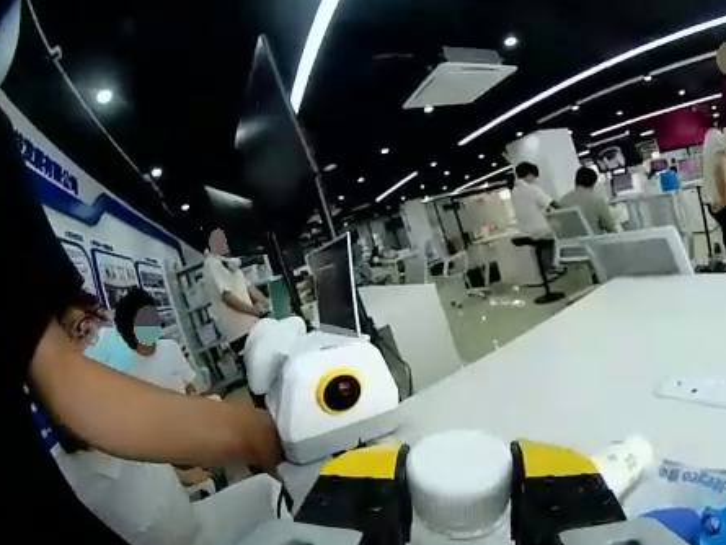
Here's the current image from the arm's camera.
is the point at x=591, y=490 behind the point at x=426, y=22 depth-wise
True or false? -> false
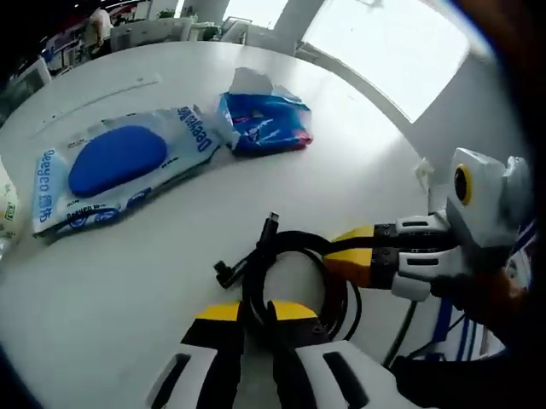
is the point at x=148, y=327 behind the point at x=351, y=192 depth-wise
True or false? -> false
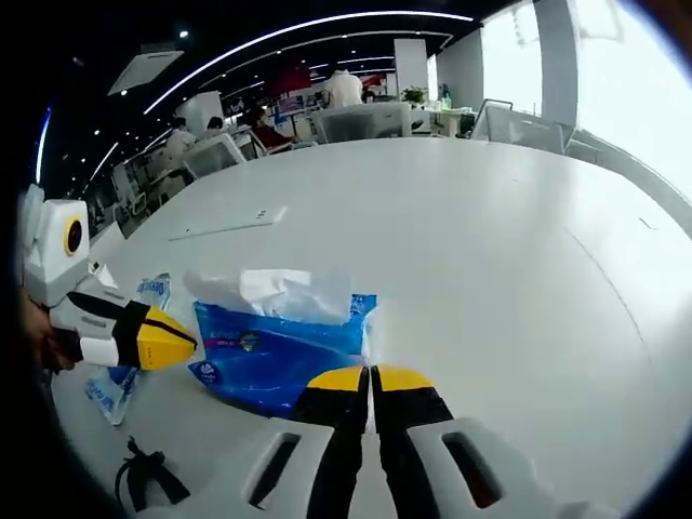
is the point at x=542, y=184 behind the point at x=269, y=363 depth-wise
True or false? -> true
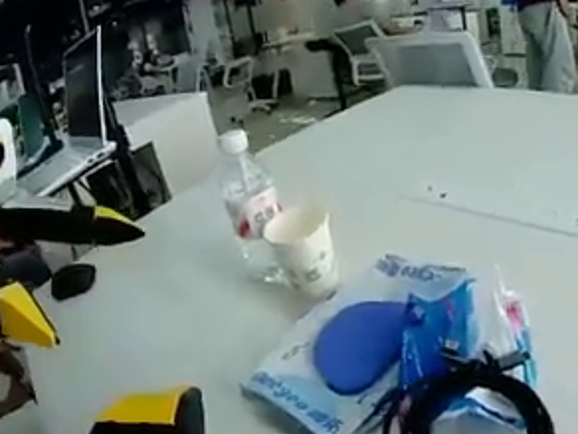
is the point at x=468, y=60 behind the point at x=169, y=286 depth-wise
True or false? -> true
